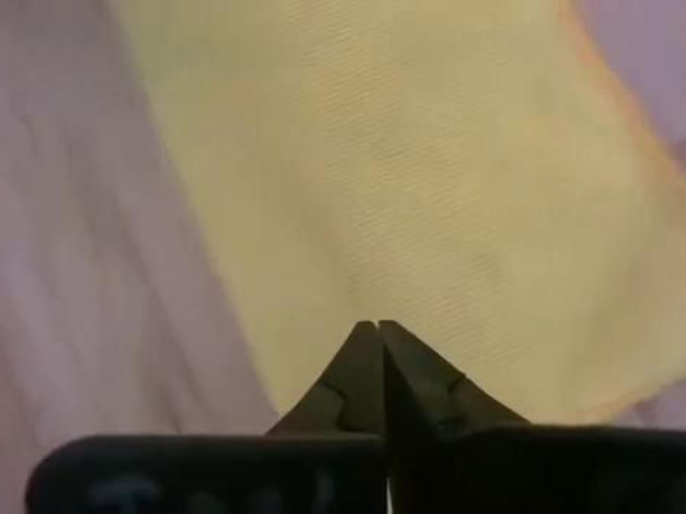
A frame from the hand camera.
farther from camera (point (150, 483) vs point (122, 126)): Point (122, 126).
point (463, 44) depth from viewpoint: 6 in.
lens-to-point (320, 291) distance: 6 in.
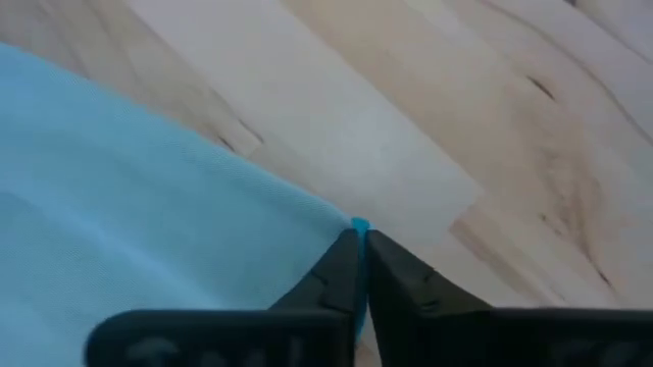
point (61, 264) depth from viewpoint: 5 in.
lens-to-point (508, 16) distance: 5 in.
